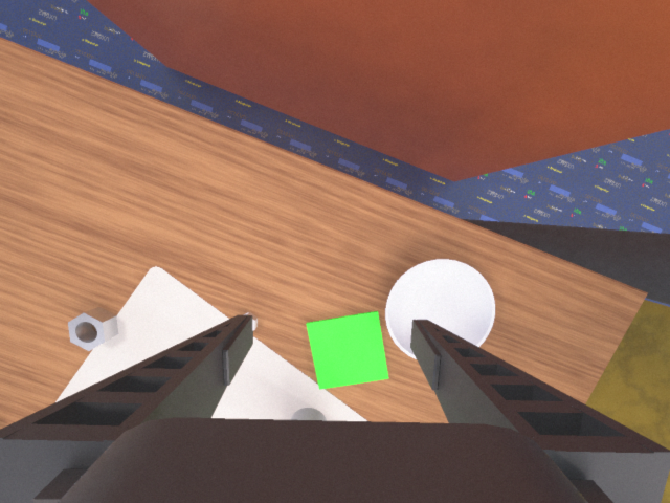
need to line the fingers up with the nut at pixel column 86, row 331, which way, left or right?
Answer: Looks like left.
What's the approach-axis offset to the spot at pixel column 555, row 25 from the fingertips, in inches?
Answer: Close to 8.7 inches.
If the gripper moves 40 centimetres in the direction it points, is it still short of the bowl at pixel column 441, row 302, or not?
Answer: No.
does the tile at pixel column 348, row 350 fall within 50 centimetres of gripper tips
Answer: Yes.
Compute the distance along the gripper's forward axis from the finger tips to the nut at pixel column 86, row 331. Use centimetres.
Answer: Looks like 19.4 centimetres.
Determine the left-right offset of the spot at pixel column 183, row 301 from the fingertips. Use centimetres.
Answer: 17.3 centimetres to the left.
